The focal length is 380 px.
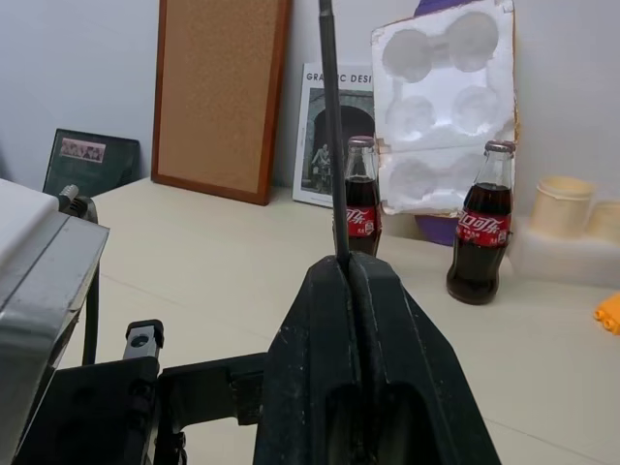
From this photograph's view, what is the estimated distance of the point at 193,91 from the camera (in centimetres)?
74.9

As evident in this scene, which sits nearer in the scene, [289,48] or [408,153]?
[408,153]

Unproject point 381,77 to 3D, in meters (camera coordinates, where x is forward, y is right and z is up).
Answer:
(0.568, 0.114, 0.235)

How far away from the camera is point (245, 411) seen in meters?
0.141

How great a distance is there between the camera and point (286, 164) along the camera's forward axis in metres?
0.770

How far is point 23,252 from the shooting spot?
7.7cm

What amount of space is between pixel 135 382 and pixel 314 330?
0.081m

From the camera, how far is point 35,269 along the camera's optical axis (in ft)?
0.248

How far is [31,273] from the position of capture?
0.244 feet

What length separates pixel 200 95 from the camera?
74.4 centimetres

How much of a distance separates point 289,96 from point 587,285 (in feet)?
1.855

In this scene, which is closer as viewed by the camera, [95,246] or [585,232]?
[95,246]

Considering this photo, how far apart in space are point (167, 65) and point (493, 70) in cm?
61.3

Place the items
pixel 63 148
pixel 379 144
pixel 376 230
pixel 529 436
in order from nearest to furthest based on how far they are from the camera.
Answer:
pixel 529 436 → pixel 376 230 → pixel 379 144 → pixel 63 148

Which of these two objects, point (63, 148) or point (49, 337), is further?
point (63, 148)

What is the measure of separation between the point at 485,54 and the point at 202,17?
0.517 metres

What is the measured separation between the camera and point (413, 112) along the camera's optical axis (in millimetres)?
558

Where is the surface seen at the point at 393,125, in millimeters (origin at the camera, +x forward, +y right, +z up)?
(565, 132, 162)

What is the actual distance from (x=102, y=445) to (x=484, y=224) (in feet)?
1.325

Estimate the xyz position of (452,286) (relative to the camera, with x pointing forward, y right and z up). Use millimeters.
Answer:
(452, 176, -63)

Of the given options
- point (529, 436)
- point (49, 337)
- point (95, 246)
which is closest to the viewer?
point (49, 337)

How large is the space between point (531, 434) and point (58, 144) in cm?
119.5

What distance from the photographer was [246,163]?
714 millimetres
